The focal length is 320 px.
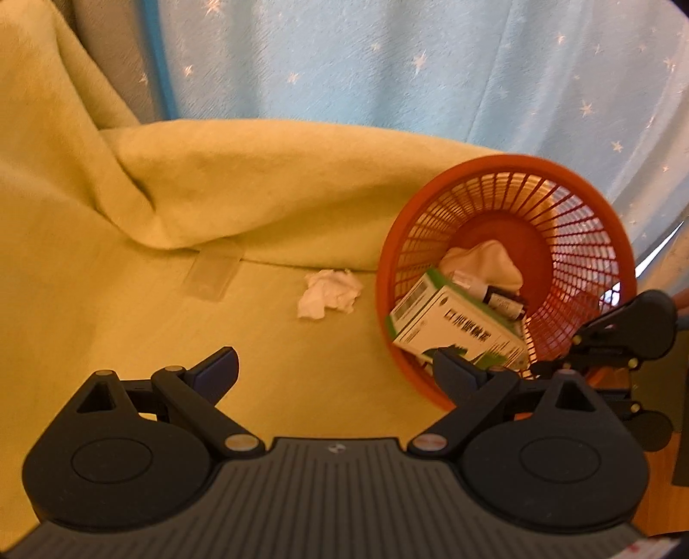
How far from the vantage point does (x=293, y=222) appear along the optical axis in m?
0.341

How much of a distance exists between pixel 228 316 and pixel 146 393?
9.53 inches

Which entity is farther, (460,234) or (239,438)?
(460,234)

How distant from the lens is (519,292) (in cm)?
33.0

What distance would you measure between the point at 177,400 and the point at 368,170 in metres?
0.267

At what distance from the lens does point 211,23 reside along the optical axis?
0.896 ft

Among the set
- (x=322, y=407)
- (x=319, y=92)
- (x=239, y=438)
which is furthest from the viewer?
(x=319, y=92)

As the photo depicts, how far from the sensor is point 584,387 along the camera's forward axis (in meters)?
0.073

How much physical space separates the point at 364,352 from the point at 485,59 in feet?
1.337

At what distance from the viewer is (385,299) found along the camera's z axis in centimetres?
26.9

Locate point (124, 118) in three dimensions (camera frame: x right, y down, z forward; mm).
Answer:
(-267, -198, 295)

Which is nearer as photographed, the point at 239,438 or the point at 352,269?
the point at 239,438

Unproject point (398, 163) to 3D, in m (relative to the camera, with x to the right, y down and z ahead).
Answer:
(0.053, -0.110, 0.292)

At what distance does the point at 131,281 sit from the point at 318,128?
0.881 ft

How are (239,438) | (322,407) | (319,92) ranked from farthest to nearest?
(319,92), (322,407), (239,438)

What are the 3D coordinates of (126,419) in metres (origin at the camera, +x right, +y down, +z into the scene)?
(-0.051, 0.033, 0.059)

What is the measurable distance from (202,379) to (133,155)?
29.5 cm

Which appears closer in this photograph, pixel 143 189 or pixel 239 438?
pixel 239 438

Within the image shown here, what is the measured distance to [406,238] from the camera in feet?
0.908

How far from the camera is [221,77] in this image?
33.4 centimetres

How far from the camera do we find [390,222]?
0.340 meters

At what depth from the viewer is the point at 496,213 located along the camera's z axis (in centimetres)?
33.4

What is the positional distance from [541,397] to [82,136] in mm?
387
